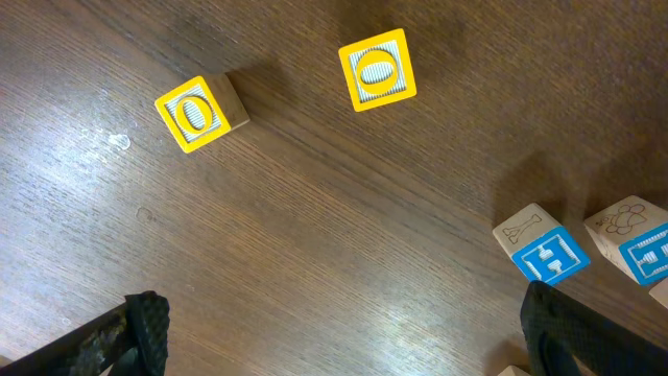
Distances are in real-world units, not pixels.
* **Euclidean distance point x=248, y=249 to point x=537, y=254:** 6.8 inches.
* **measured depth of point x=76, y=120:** 8.3 inches.
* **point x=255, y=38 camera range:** 7.2 inches.
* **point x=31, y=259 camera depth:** 10.0 inches.
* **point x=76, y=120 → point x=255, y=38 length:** 5.0 inches.
